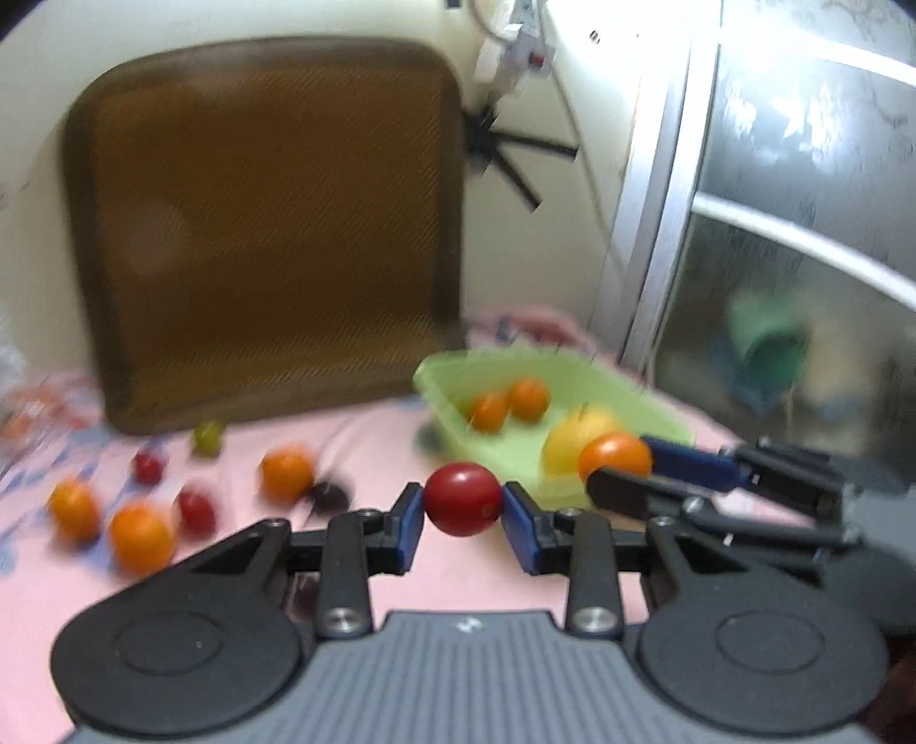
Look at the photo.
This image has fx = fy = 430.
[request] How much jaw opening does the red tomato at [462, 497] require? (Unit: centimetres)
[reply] 2.5cm
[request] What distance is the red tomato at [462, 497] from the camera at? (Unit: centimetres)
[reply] 13.0cm
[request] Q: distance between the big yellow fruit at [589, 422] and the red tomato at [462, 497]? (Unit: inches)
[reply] 6.2in
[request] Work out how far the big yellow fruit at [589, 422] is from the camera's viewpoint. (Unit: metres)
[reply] 0.266m
